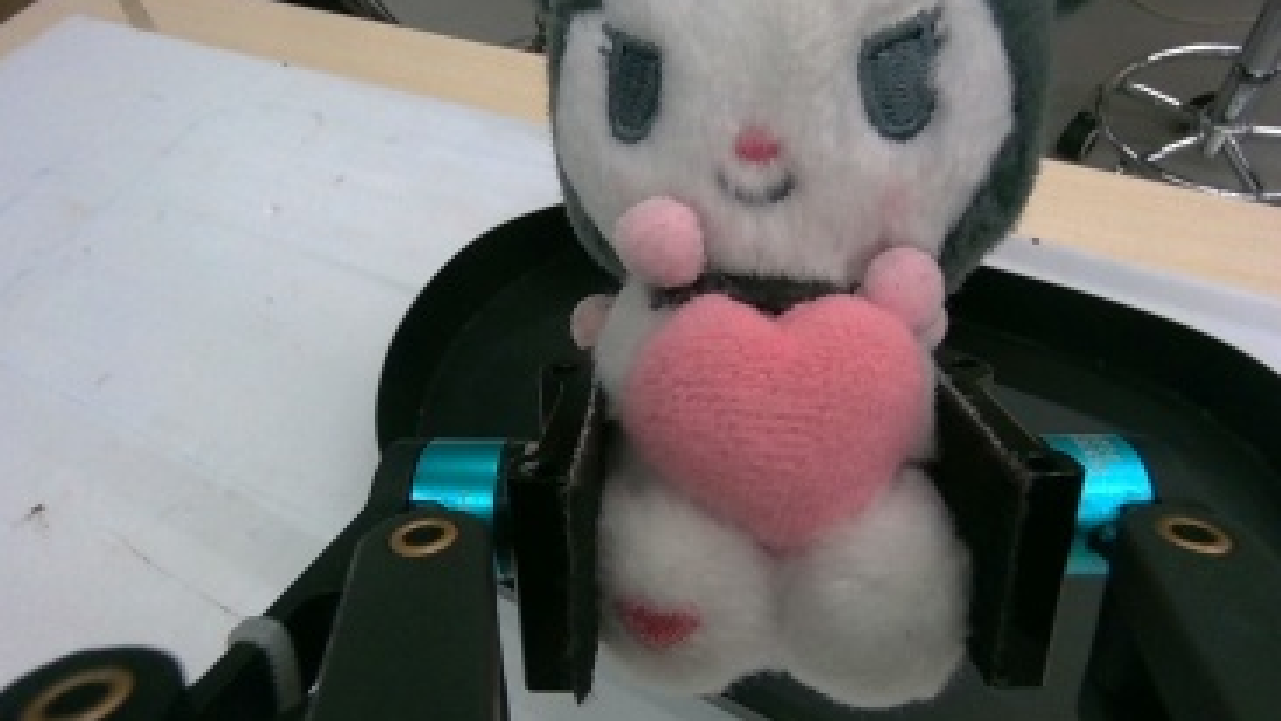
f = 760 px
Prompt: Do you know how wide the pink heart at column 775, row 404 is?
Response: 28 millimetres.

